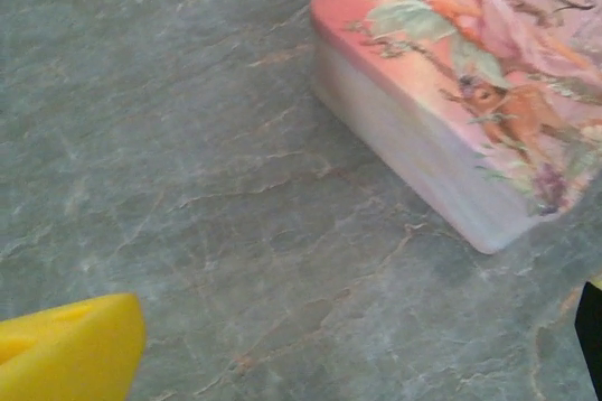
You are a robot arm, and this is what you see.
| gripper tip distance to the pink box near (498, 52) | 191 millimetres. |
